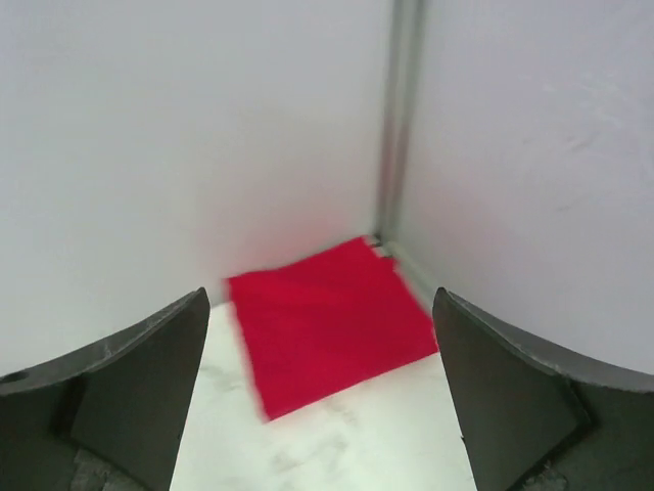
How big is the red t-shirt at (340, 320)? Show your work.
True span ≈ 23.7 cm
Edge pixels: (246, 350), (414, 297)
Span in pixels = √((414 - 246)² + (350 - 297)²) = 176 px
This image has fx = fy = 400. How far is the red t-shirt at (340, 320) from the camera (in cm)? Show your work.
Distance = focal length × true span / span in pixels = 400 × 23.7 / 176 = 53.9 cm
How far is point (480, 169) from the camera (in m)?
0.435
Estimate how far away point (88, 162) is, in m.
0.357
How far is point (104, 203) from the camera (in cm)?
39.0
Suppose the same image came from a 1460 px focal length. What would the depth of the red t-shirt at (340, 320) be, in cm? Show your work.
Distance = focal length × true span / span in pixels = 1460 × 23.7 / 176 = 196.6 cm
